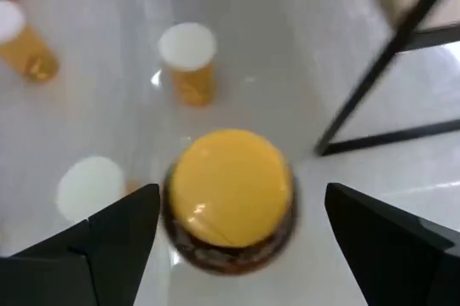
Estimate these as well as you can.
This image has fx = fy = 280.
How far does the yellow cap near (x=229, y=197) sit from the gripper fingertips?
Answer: 9 mm
